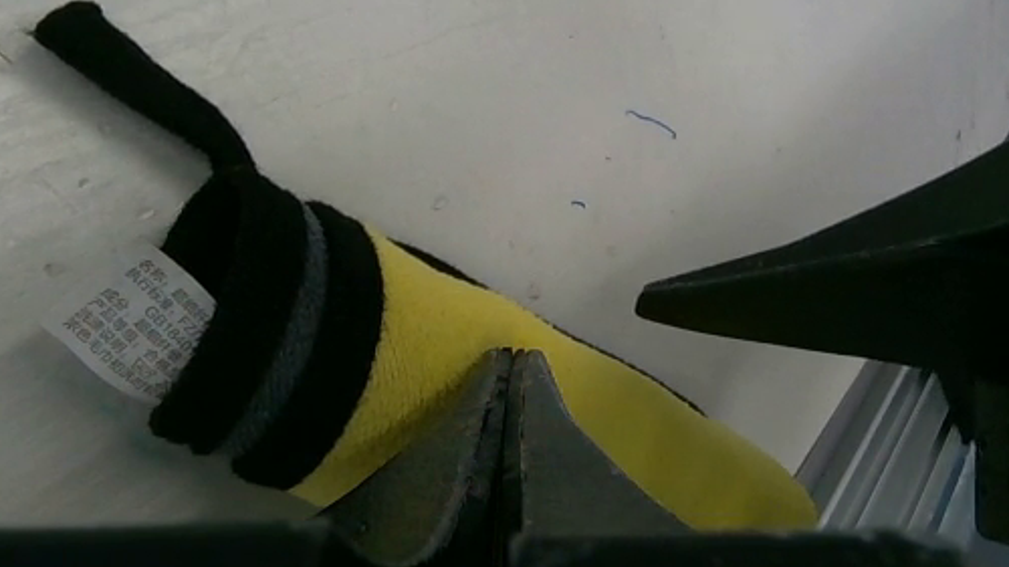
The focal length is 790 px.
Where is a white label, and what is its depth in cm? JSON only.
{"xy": [132, 325], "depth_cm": 11.6}
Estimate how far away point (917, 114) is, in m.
0.390
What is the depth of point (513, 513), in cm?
7.9
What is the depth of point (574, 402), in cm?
15.5
